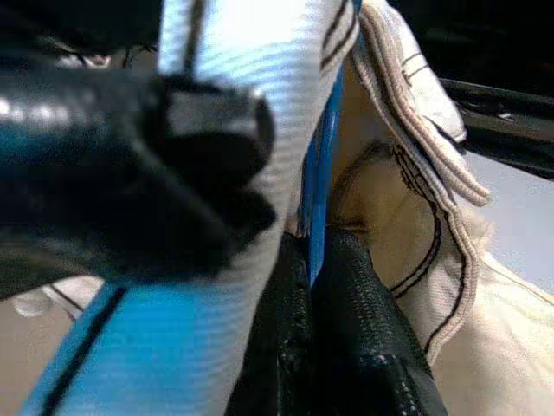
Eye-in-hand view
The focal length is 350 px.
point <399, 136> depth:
10.2 cm.
